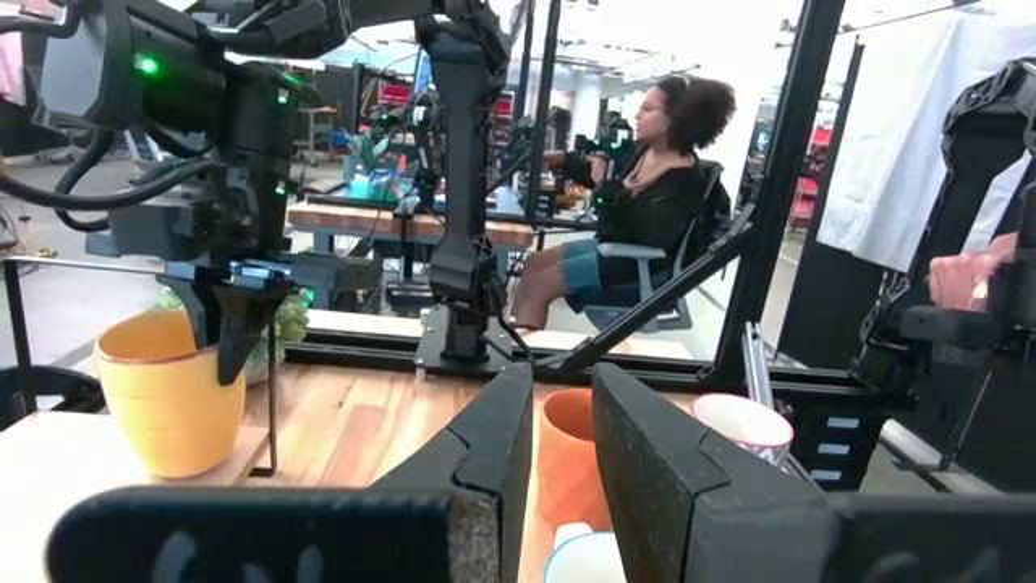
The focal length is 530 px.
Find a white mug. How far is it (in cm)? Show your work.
Location: (742, 420)
Endpoints: (702, 396), (789, 447)
Span in the image = sqrt((789 - 702)**2 + (447 - 396)**2) = 101 px
Physical span ~ 8.3 cm
Distance = focal length * physical span / span in the image = 530 * 8.3 / 101 = 43.6 cm
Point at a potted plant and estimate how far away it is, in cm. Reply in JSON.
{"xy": [288, 321], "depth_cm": 57.7}
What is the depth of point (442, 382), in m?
0.675
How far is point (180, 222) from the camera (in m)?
0.304
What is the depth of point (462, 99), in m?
0.565
